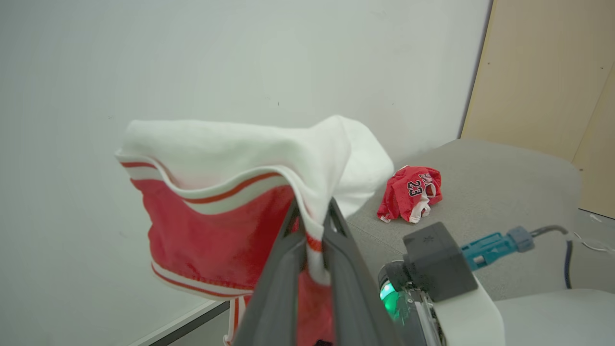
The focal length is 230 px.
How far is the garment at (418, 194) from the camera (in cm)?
56.9
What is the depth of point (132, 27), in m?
0.392
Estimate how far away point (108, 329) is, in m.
0.521
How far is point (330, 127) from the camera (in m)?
0.112
